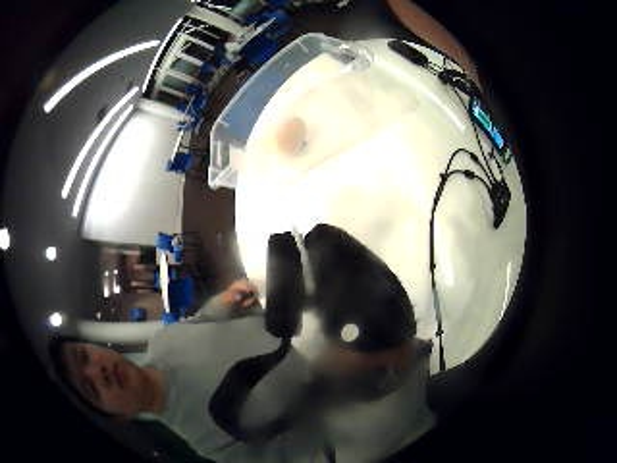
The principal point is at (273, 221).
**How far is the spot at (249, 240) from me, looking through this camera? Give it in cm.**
roughly 48.6 cm

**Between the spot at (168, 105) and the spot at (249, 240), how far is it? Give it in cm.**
roughly 696.5 cm

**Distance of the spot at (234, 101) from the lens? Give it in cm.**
roughly 36.9 cm

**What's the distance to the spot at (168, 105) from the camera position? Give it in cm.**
roughly 396.6 cm

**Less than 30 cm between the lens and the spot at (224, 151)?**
no

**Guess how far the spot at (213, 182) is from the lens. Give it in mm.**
roughly 339 mm

